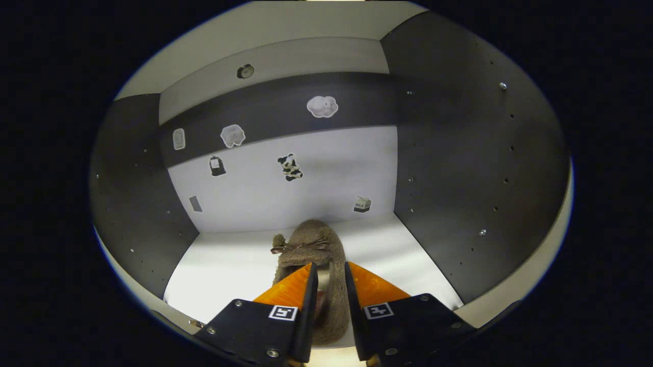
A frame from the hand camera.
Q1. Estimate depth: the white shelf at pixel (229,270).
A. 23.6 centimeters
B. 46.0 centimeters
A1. A

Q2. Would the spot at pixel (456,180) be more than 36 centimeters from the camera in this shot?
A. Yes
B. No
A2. B

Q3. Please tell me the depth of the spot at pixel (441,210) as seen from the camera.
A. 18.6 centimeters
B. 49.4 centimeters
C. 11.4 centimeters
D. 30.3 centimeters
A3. A

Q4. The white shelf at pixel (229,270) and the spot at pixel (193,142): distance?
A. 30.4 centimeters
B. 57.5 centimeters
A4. A

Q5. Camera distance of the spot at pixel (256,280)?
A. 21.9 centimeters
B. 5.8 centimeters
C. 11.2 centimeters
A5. A

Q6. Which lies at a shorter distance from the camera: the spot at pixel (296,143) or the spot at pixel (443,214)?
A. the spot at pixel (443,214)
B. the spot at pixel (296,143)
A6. A

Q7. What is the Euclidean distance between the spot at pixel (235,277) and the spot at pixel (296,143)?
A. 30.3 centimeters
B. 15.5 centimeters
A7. A

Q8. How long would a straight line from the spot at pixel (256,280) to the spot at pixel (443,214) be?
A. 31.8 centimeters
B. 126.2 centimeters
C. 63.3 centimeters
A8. A

